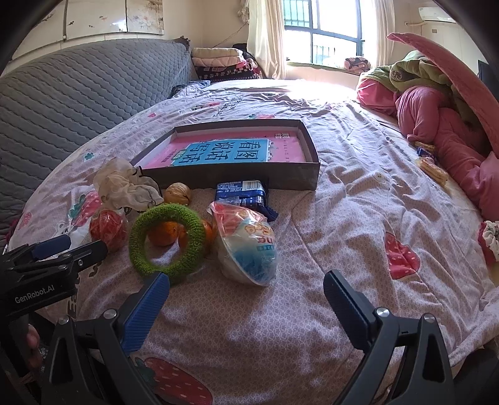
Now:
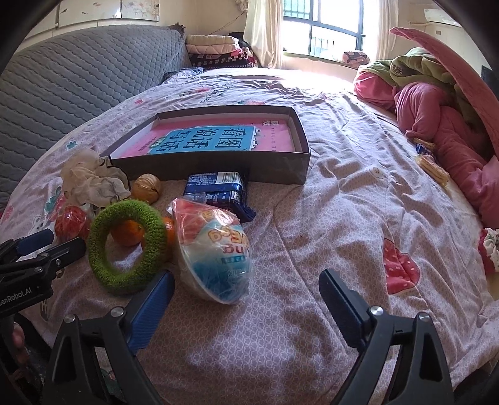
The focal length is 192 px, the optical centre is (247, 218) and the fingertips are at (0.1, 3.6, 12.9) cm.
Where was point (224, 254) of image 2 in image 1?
[258, 244]
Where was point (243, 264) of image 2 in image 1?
[273, 252]
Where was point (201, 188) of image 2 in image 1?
[231, 194]
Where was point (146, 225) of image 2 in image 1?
[188, 224]
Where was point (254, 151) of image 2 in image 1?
[270, 162]
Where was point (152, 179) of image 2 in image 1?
[183, 187]
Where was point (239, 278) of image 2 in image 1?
[270, 263]
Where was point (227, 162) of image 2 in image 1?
[248, 173]
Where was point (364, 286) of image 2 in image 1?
[370, 270]
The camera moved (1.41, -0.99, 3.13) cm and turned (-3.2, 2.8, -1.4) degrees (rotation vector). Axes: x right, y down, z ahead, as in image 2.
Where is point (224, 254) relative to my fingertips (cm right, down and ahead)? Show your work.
Match in image 1: (258, 244)
Lens distortion: small
Without the rotation = (258, 244) rotated by (3.2, -2.8, 1.4) degrees = (248, 233)
Parallax in x = 248 - 224 = 24 px
Pixels from centre = 248 - 247 = 1 px
Depth = (focal length * move right - pixels from centre * move ahead) / parallax = (192 * 1.41 - 1 * 3.13) / 24 = (270.72 - 3.13) / 24 = 267.59 / 24 = 11.1 cm
Right of the camera = (x - centre x) * depth / focal length = (224 - 247) * 11.1 / 192 = -1.3 cm
Down from the camera = (y - centre y) * depth / focal length = (254 - 218) * 11.1 / 192 = 2.1 cm
Offset = (right, down, depth) - fingertips = (-1.3, 2.1, 11.1) - (0.1, 3.6, 12.9) = (-1.4, -1.5, -1.8) cm
Would the fingertips close on that exact spot? no
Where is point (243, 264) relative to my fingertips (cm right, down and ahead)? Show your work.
Match in image 1: (273, 252)
Lens distortion: small
Without the rotation = (273, 252) rotated by (3.2, -2.8, 1.4) degrees = (263, 241)
Parallax in y = 241 - 264 = -23 px
Pixels from centre = 241 - 218 = 23 px
Depth = (focal length * move down - pixels from centre * move ahead) / parallax = (192 * (-0.99) - 23 * 3.13) / (-23) = (-190.08 - 71.99) / (-23) = -262.07 / (-23) = 11.4 cm
Right of the camera = (x - centre x) * depth / focal length = (243 - 247) * 11.4 / 192 = -0.2 cm
Down from the camera = (y - centre y) * depth / focal length = (264 - 218) * 11.4 / 192 = 2.7 cm
Offset = (right, down, depth) - fingertips = (-0.2, 2.7, 11.4) - (0.1, 3.6, 12.9) = (-0.3, -0.9, -1.5) cm
Would the fingertips close on that exact spot? maybe
